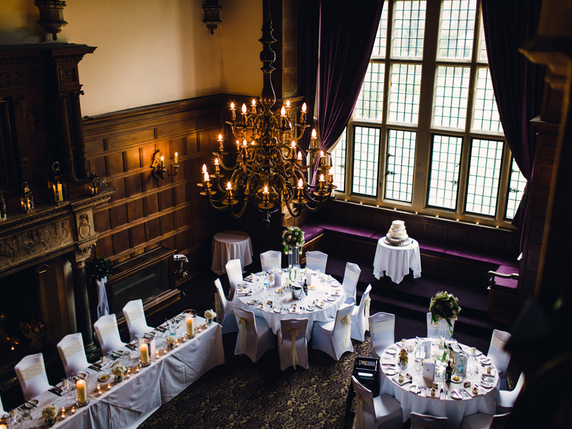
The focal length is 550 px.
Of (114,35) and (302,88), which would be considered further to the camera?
(302,88)

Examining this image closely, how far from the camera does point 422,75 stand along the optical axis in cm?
1027

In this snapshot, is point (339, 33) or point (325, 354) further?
point (339, 33)

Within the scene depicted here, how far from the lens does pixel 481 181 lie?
10.2m

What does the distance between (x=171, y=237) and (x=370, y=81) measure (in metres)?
4.93

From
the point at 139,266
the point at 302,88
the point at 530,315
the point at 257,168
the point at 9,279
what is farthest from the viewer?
the point at 302,88

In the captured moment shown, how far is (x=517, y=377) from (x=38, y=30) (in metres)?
8.28

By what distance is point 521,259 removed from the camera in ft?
28.7

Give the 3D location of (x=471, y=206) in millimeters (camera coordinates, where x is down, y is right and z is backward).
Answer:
(-142, 3511, -10456)

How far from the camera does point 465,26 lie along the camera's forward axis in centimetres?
971

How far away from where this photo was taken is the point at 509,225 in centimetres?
1007

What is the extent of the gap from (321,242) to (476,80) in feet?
14.4

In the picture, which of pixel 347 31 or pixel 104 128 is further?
pixel 347 31

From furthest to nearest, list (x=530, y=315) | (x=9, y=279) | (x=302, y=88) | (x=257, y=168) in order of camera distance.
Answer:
(x=302, y=88), (x=9, y=279), (x=257, y=168), (x=530, y=315)

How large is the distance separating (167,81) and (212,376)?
5137 millimetres

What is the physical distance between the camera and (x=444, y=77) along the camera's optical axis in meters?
10.1

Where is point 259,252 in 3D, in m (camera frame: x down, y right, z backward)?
(0.77, -0.53, -11.26)

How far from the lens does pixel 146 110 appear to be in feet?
30.2

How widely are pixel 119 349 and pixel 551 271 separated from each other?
22.5ft

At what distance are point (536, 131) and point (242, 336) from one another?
19.2 feet

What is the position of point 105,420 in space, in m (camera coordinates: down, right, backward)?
(2.43, -2.13, -6.49)

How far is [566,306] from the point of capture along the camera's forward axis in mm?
1244

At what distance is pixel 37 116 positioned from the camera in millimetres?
7147
